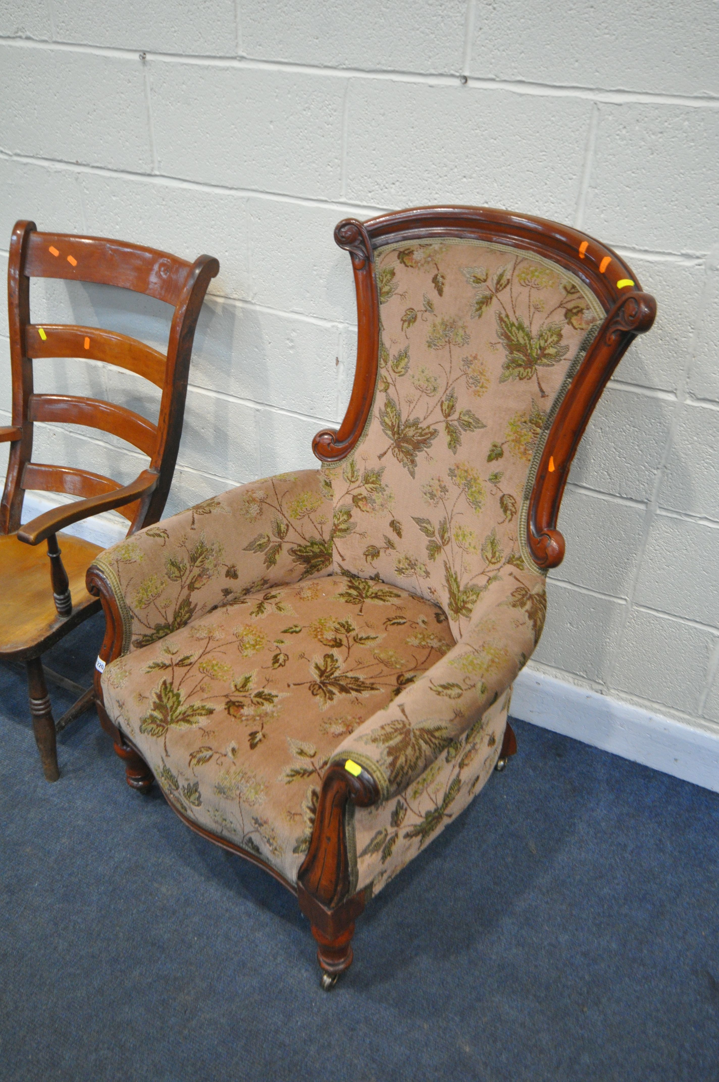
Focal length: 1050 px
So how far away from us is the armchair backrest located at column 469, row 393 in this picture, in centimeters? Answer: around 169 centimeters
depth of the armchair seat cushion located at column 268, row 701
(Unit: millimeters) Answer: around 1611 millimeters
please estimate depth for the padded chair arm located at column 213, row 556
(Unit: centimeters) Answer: around 180 centimeters
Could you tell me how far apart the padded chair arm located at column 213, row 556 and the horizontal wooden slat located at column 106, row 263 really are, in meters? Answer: around 0.63 meters
